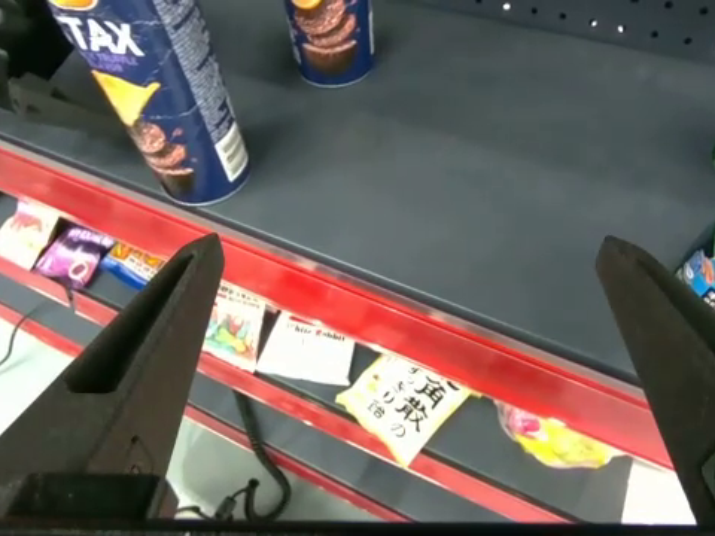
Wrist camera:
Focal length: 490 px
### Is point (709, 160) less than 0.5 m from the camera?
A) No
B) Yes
B) Yes

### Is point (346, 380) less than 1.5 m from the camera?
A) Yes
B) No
A) Yes

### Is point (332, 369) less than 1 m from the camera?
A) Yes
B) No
A) Yes

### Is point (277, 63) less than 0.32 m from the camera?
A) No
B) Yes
A) No

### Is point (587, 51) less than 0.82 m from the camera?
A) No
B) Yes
B) Yes

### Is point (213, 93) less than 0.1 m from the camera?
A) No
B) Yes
A) No

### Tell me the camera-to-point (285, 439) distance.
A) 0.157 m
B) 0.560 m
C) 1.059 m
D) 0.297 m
C) 1.059 m

